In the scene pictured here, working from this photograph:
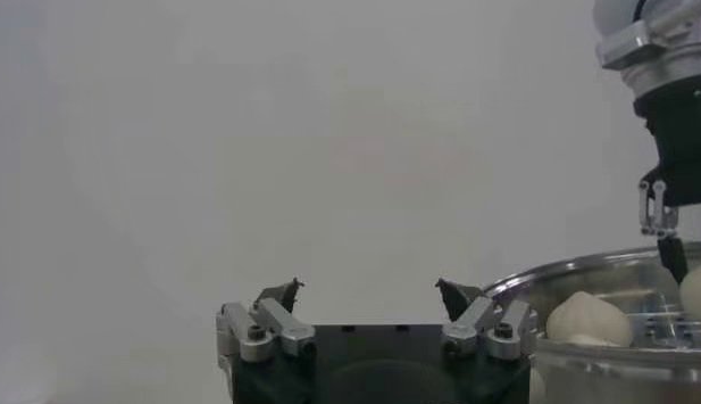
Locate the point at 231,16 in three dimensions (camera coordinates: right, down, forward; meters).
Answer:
(-0.200, -0.310, 0.622)

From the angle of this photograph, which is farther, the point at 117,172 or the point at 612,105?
the point at 612,105

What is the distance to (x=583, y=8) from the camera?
0.676 m

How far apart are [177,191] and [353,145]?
0.306 meters

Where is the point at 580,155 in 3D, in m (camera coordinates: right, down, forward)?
(0.418, -0.085, 0.676)

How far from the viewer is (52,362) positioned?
0.606 meters

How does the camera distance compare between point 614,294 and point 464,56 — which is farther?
point 464,56

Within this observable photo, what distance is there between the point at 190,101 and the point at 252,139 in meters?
0.120

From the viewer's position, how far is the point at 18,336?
0.602 metres

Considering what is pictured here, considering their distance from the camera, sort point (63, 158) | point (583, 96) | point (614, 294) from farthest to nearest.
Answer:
point (583, 96) > point (63, 158) > point (614, 294)

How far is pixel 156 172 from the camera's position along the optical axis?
618 mm

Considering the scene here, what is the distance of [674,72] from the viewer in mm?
324

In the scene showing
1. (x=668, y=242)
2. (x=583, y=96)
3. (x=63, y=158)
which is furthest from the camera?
(x=583, y=96)

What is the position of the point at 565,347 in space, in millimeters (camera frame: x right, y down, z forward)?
(132, 89, 228)

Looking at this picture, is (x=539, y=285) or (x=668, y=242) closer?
(x=668, y=242)

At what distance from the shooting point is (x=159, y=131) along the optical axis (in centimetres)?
61.7

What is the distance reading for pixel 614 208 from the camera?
26.77 inches

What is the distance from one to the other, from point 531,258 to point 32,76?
2.934 ft

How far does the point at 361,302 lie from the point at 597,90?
0.575 metres

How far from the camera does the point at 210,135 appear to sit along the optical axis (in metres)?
0.624

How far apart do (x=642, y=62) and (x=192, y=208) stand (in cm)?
61.8

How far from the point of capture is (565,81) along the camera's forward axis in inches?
26.57

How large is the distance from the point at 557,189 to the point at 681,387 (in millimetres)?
536
